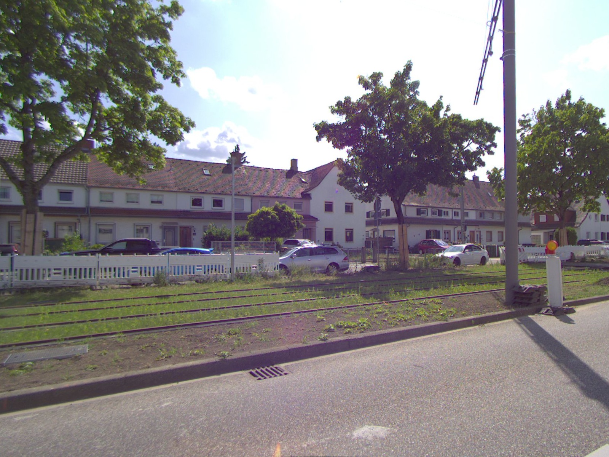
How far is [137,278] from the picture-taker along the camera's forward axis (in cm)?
1329

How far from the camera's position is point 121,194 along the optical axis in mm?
29779

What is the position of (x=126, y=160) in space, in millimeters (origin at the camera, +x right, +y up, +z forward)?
(-6765, 2504, 14726)

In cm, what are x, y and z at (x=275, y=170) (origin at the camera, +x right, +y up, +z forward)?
(-305, 589, 3992)

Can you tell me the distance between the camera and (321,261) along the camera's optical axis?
17.2 metres

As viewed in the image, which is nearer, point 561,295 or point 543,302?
point 543,302

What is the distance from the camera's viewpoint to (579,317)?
6922mm

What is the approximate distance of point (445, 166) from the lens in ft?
58.5

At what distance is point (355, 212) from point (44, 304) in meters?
32.9

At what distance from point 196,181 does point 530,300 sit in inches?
1158

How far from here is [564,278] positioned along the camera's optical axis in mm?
13286

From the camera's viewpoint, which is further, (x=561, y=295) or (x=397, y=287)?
(x=397, y=287)

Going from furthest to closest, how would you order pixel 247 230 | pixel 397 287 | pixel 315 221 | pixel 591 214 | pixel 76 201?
pixel 591 214
pixel 315 221
pixel 76 201
pixel 247 230
pixel 397 287

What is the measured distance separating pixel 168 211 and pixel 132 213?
2.61 meters

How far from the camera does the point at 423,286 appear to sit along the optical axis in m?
11.5

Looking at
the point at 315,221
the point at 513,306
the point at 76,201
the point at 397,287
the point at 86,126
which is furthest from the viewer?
the point at 315,221

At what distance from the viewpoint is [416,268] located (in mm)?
17934

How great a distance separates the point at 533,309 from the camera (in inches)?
309

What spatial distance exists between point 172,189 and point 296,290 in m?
23.7

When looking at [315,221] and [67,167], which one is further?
[315,221]

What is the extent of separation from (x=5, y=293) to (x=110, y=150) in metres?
6.87

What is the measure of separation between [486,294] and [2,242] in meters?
24.8

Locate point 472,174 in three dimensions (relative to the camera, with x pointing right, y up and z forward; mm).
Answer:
(25749, 7819, 55893)
